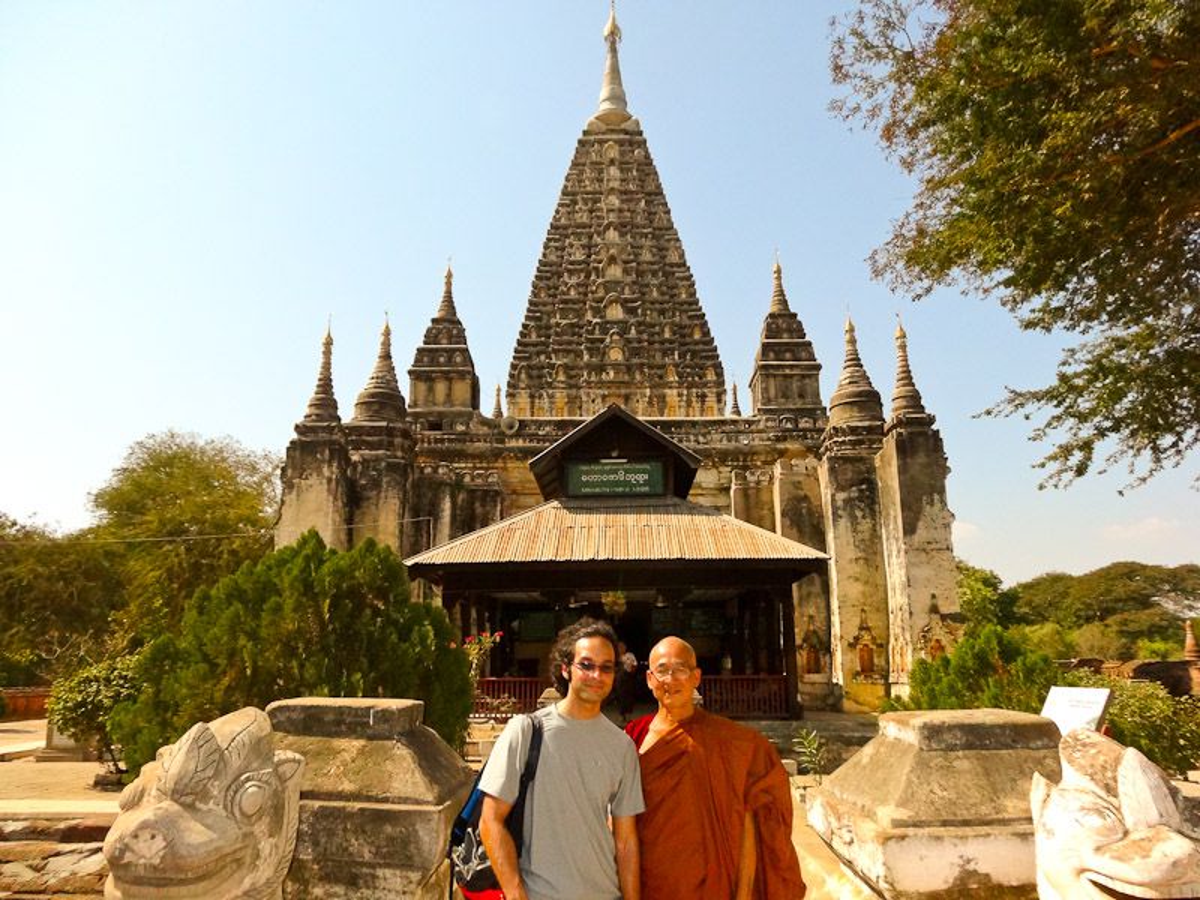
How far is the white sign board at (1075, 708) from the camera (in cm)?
351.8
